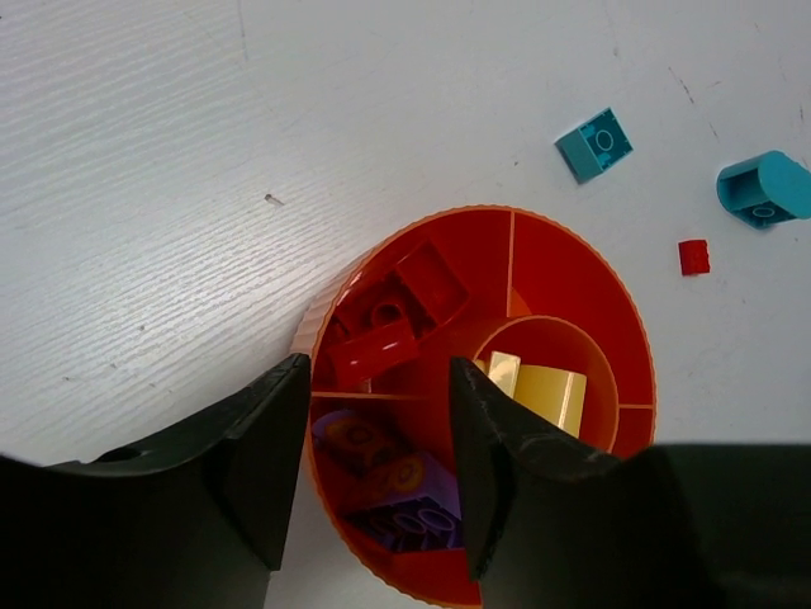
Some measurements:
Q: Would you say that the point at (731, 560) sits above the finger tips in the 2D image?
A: no
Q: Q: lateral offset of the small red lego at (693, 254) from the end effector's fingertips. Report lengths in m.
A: 0.211 m right
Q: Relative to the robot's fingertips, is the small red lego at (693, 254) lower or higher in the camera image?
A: higher
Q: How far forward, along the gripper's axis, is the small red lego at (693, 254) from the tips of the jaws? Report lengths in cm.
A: 16.7 cm
